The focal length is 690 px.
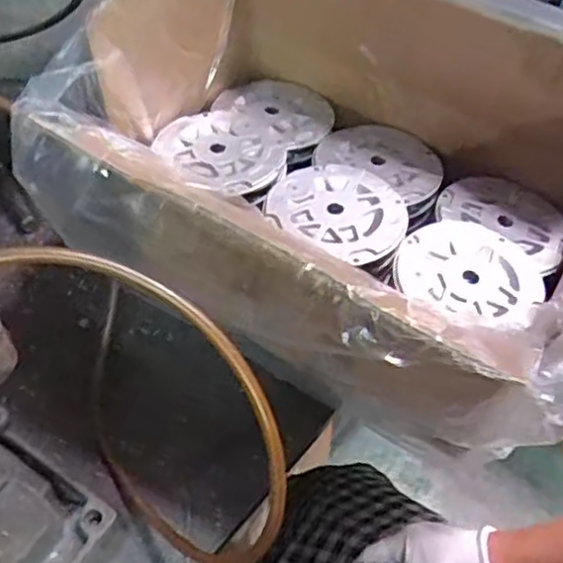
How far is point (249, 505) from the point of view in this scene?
684mm

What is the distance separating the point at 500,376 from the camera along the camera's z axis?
0.437 metres

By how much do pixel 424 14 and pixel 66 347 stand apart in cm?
52.9

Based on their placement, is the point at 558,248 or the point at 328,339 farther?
the point at 558,248

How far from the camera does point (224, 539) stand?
65.7 cm

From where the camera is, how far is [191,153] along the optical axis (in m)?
0.711

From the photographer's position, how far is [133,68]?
670mm

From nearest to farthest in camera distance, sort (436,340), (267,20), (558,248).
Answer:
(436,340) → (558,248) → (267,20)

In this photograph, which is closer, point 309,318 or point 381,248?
point 309,318

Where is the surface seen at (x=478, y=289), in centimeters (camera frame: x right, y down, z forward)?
(17.8, 0.7, 62.0)

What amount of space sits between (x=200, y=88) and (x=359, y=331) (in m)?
0.422

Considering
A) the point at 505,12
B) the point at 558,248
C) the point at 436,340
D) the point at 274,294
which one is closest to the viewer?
the point at 436,340

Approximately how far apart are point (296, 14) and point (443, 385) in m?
0.465

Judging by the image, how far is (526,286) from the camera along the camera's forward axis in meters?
0.628

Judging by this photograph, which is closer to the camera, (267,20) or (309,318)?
(309,318)

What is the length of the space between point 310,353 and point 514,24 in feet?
1.165

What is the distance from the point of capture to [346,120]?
2.659 feet

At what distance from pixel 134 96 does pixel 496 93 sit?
0.357 meters

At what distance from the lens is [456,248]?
642 mm

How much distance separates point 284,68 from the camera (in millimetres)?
806

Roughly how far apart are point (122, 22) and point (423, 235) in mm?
339

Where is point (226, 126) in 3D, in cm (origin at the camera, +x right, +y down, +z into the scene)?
(-5.9, -16.7, 74.5)

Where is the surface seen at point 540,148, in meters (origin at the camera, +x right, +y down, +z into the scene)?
(0.263, -0.134, 0.694)
